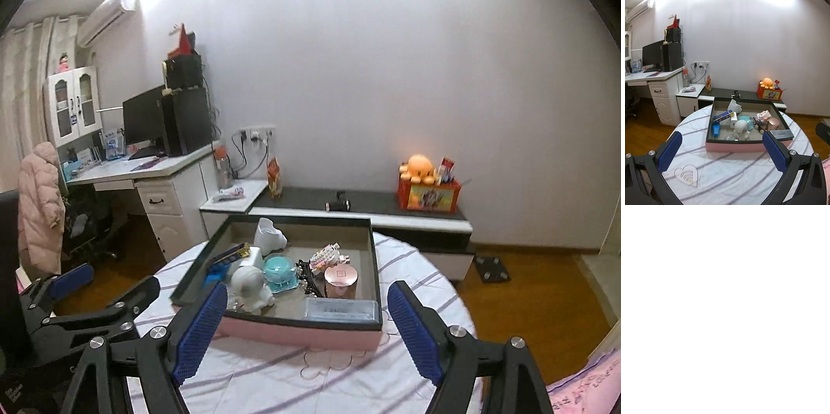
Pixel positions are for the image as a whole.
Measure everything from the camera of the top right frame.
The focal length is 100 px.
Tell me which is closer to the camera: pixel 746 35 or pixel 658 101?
pixel 658 101

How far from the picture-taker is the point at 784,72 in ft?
4.204

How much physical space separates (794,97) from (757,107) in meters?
1.497

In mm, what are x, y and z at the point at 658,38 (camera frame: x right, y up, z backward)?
(-1132, 1081, -1046)

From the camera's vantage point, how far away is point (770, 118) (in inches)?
13.08

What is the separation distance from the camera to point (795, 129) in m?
0.352

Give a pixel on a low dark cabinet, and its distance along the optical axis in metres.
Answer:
[747, 95], 1.329 metres

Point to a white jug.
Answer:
(734, 106)

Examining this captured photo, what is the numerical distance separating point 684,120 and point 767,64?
1.325 meters

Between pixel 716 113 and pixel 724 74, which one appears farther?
pixel 724 74

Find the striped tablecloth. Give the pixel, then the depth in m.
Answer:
(731,172), 0.208 m

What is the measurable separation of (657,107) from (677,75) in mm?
498

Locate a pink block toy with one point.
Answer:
(762, 117)

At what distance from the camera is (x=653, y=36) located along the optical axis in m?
1.013

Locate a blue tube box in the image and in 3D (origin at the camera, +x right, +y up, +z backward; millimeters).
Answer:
[723, 116], at (-12, -48, -342)

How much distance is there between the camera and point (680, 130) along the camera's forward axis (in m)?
0.309

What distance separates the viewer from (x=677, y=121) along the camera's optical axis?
1.225m

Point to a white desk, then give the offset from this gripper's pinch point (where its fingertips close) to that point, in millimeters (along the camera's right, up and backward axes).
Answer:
(649,78), offset (-891, 317, -713)

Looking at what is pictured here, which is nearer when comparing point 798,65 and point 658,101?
point 658,101

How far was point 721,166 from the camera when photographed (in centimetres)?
22.2

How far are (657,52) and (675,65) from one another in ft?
1.457

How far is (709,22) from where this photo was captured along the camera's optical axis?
978 millimetres

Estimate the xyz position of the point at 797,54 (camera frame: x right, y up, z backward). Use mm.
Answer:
(1120, 754, -1110)
